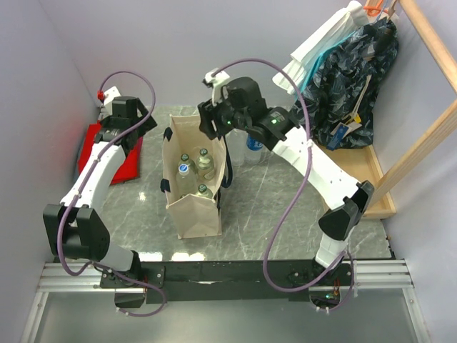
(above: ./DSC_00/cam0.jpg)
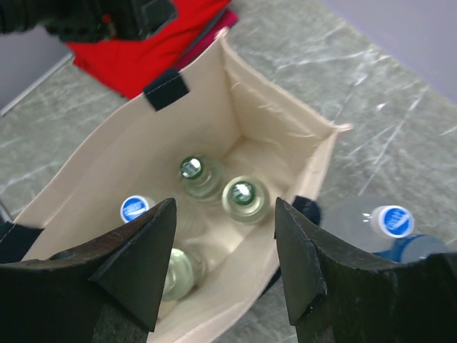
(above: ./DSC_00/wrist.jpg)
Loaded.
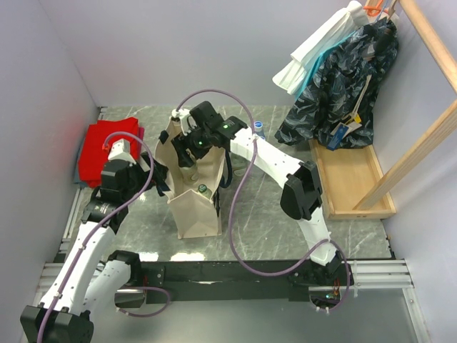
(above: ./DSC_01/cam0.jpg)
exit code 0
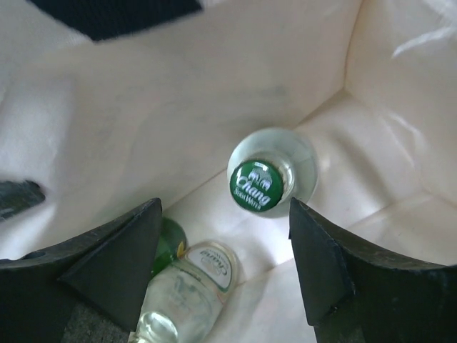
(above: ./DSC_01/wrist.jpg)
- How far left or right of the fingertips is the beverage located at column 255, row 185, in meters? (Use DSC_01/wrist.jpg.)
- For the beverage located at column 255, row 185: 0.016 metres right.
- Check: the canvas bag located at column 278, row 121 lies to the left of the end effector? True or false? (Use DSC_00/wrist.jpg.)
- false
